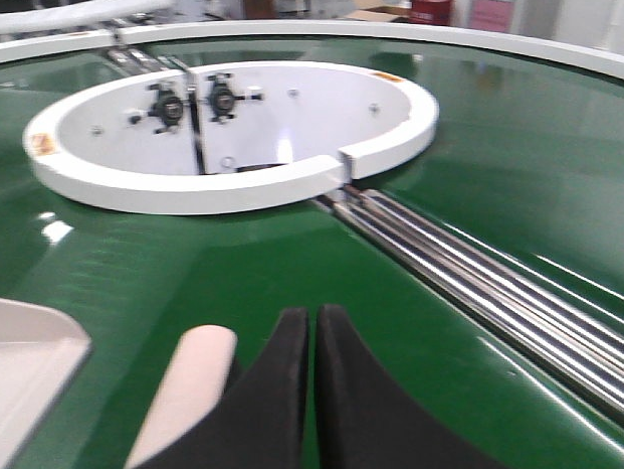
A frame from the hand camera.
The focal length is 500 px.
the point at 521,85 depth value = 41.5 in.
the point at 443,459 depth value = 2.7 in.
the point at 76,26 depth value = 69.2 in.
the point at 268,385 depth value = 3.5 in.
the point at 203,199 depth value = 22.3 in.
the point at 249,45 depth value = 56.4 in.
